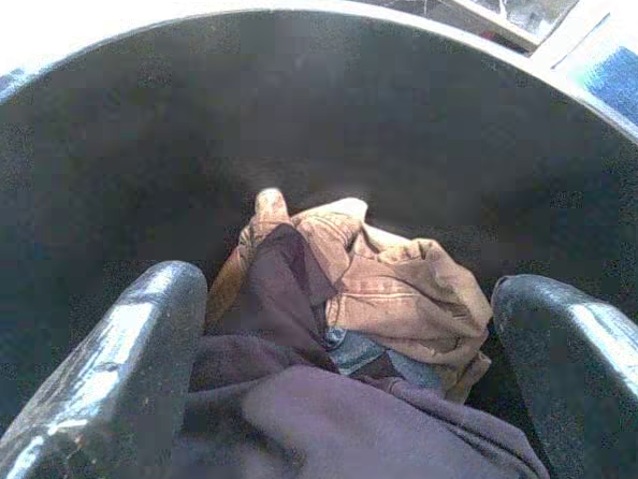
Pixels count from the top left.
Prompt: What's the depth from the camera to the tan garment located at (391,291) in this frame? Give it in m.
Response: I'd estimate 0.290 meters.

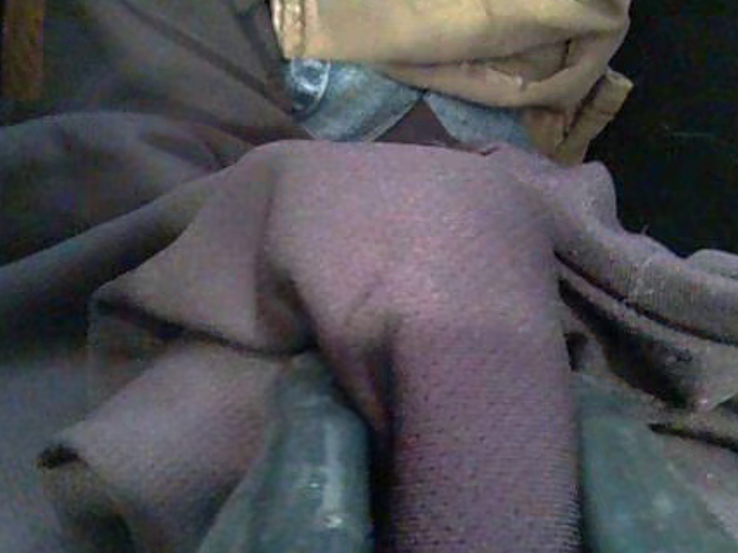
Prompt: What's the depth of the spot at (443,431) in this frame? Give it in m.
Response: I'd estimate 0.066 meters.

